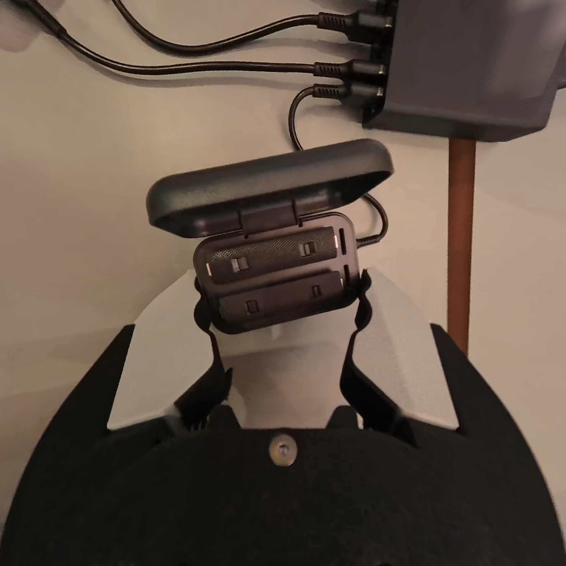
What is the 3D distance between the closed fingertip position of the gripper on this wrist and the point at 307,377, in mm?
94

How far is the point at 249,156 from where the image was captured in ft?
0.469

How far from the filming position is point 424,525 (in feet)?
0.131

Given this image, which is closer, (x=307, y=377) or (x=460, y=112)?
(x=460, y=112)

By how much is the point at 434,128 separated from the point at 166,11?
0.159 m

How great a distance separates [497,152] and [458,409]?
0.614 feet

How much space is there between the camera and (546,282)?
193mm

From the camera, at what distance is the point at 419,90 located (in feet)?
0.399

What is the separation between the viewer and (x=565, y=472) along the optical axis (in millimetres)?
257

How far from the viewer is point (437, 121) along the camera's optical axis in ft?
0.430

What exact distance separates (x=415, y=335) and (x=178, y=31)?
18.4 cm

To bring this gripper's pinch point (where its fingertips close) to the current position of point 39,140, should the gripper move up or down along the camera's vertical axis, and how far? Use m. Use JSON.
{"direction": "up", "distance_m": 0.068}

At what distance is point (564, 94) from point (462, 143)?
0.247 feet

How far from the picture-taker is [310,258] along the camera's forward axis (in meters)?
0.106

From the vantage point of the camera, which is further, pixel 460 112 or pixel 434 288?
pixel 434 288

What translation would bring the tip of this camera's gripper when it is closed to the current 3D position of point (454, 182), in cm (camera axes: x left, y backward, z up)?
(-11.8, -1.9, 6.0)

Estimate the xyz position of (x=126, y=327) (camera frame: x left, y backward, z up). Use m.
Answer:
(0.056, -0.085, -0.016)

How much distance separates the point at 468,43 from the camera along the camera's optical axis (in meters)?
0.119

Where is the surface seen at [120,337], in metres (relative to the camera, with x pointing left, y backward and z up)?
(0.056, -0.081, -0.019)

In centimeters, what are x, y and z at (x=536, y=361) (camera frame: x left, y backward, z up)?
(-22.7, -21.3, -7.1)

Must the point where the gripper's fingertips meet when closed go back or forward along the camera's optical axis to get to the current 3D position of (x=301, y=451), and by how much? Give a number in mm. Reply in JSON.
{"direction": "back", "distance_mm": 95}

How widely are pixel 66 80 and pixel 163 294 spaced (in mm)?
127

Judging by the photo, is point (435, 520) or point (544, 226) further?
point (544, 226)

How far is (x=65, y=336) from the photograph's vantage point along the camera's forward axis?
0.504 feet

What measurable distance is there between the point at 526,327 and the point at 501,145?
150 millimetres

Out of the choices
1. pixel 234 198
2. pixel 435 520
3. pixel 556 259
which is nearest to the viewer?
pixel 435 520

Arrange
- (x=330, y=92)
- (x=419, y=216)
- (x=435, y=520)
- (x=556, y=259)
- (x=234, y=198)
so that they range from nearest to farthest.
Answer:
1. (x=435, y=520)
2. (x=234, y=198)
3. (x=330, y=92)
4. (x=419, y=216)
5. (x=556, y=259)
